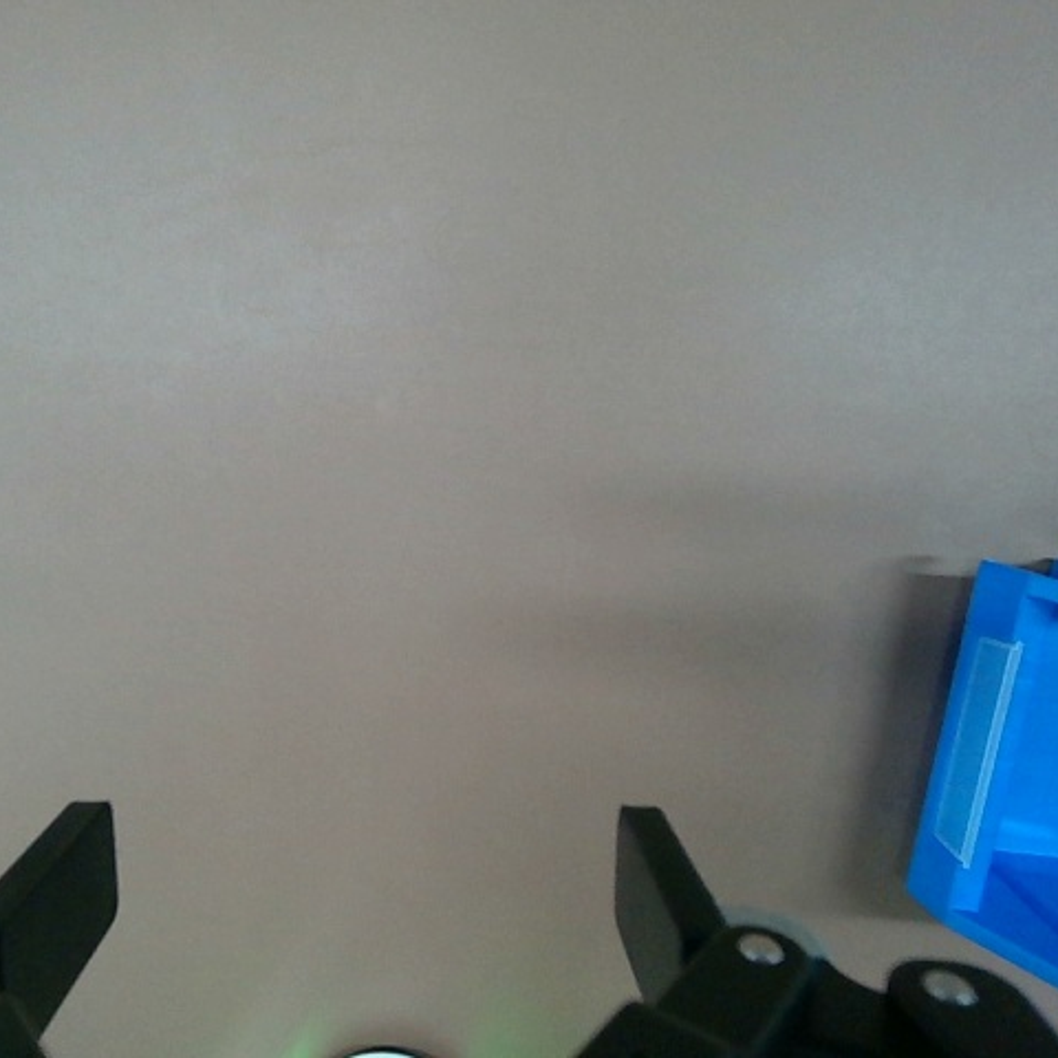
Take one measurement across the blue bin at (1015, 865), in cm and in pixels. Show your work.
Real span ≈ 25.1 cm
Edge pixels: (1013, 567), (1013, 962)
Span in pixels = 962 - 567 = 395 px
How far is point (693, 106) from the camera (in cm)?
55.2
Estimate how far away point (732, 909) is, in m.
0.649
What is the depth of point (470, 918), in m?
0.666
